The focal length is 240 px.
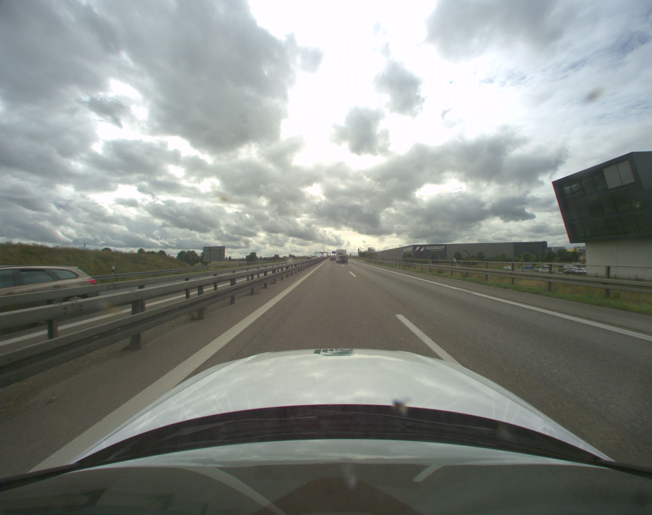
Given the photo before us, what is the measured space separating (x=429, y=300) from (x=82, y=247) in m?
47.0

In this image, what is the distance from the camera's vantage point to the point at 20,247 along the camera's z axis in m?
25.8

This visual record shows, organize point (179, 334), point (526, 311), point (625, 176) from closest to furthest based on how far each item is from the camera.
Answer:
point (179, 334)
point (526, 311)
point (625, 176)

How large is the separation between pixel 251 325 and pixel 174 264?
2078 inches

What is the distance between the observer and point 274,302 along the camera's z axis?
322 inches

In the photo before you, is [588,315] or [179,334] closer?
[179,334]

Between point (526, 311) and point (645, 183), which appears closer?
point (526, 311)

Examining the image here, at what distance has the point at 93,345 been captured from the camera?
3.11 meters

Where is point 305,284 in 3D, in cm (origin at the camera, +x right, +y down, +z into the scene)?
(-135, 152, 1323)

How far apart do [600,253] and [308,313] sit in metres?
82.6

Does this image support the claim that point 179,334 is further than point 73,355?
Yes

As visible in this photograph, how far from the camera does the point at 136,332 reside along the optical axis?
3.74 meters

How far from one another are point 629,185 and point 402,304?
70764mm

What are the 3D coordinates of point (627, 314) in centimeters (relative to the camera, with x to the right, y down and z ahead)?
(738, 144, 605)

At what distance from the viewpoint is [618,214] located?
167ft

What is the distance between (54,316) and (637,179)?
75.6 metres

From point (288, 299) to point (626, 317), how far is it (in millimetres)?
8925

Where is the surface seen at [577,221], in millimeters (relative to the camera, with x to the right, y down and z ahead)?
(60280, -8369, 59513)

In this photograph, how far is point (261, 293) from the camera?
1025 cm

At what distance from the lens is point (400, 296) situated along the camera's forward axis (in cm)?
902

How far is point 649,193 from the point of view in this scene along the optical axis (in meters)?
44.7

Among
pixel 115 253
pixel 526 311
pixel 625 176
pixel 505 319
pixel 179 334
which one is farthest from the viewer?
pixel 625 176

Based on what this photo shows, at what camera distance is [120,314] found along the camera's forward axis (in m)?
6.89
